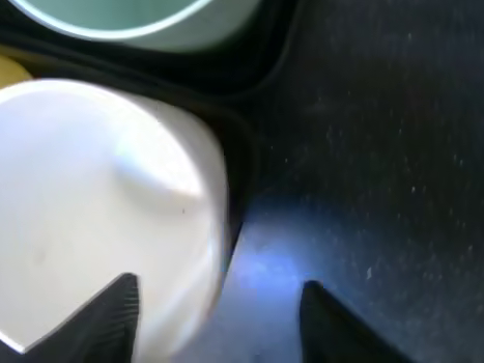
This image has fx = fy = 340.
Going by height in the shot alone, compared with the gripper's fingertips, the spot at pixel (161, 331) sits lower.
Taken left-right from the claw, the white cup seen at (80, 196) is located 0.053 metres to the left.
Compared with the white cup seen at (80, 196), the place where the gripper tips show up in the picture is lower.
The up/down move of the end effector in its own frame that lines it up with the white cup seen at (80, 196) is 0.010 metres up.
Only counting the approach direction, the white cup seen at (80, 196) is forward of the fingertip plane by 0.032 metres.
